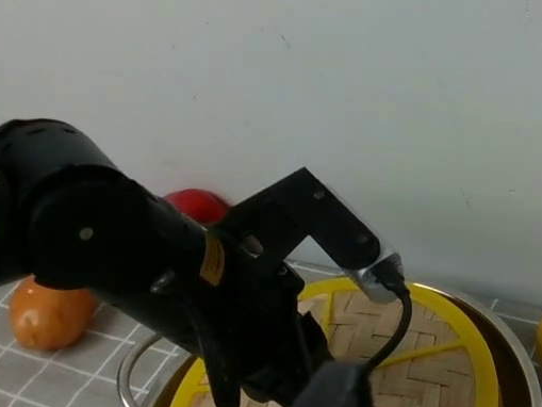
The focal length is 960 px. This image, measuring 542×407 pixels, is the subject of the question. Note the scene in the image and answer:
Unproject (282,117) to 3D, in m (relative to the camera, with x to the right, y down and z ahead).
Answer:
(0.009, -0.068, 0.776)

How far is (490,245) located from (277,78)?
21.5 cm

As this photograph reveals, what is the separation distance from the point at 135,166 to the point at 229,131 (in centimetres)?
12.9

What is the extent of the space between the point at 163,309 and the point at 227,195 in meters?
0.41

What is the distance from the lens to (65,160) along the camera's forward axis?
1.440 ft

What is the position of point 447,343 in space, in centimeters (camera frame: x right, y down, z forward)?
(11.8, 9.5, 64.4)

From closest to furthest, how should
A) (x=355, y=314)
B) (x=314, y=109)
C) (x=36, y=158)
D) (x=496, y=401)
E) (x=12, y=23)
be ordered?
(x=36, y=158)
(x=496, y=401)
(x=355, y=314)
(x=314, y=109)
(x=12, y=23)

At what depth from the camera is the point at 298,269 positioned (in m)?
0.87

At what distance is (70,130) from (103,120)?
41.4 centimetres

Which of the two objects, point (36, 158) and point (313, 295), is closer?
point (36, 158)

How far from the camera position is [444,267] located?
0.81m

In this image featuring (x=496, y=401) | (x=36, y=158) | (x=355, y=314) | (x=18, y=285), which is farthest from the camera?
(x=18, y=285)

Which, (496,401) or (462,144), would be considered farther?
(462,144)

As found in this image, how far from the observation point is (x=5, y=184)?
0.43 m

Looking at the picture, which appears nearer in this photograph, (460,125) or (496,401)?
(496,401)

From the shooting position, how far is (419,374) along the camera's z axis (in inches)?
24.82

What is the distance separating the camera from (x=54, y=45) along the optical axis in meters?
0.85

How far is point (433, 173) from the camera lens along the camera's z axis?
738mm

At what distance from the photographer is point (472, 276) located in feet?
2.62

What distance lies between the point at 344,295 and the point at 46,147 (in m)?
0.31

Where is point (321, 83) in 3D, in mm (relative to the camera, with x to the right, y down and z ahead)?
(37, -90, 730)

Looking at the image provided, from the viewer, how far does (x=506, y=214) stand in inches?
28.82

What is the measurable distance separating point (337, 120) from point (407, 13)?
12.7 centimetres
